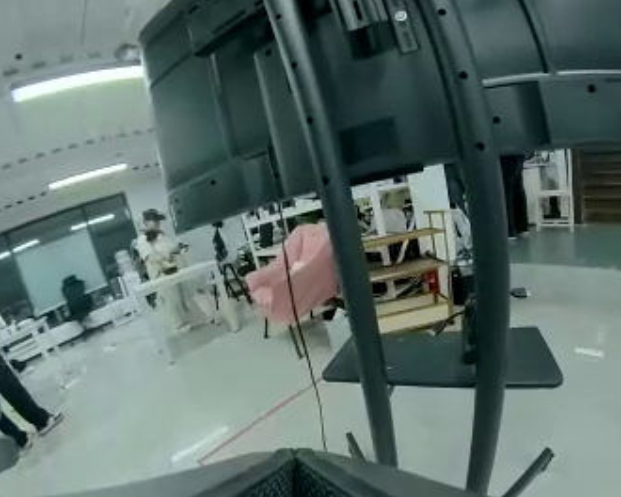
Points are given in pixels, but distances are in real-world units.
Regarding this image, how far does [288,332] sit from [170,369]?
44.17 inches

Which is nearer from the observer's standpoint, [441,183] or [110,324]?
[441,183]

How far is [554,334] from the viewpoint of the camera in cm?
131.5

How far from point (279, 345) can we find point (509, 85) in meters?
2.181

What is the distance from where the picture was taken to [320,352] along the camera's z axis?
1.908 meters

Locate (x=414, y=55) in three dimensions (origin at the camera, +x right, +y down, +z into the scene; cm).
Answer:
(15.4, -29.6, 39.9)

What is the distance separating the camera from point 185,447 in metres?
1.188

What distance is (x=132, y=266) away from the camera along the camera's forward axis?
474.4cm

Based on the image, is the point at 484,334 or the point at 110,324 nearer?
the point at 484,334

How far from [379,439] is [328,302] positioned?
5.390 feet

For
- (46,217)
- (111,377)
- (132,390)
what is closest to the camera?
(132,390)

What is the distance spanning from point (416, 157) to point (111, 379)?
3.106 meters

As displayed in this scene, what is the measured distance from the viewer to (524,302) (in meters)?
1.768

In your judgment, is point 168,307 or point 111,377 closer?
point 111,377

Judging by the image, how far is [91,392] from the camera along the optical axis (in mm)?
2046

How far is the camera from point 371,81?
438 mm

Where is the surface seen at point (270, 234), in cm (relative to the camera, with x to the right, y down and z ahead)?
(-51.3, -18.6, 367.5)

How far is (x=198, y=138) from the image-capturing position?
0.649 m

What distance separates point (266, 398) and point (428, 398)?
912 mm

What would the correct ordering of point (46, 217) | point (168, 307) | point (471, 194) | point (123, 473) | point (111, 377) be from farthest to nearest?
point (46, 217)
point (168, 307)
point (111, 377)
point (123, 473)
point (471, 194)

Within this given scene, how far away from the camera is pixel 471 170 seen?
351 mm

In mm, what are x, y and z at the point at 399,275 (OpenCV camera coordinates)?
(620, 177, 1944)

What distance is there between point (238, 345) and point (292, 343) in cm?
56.2
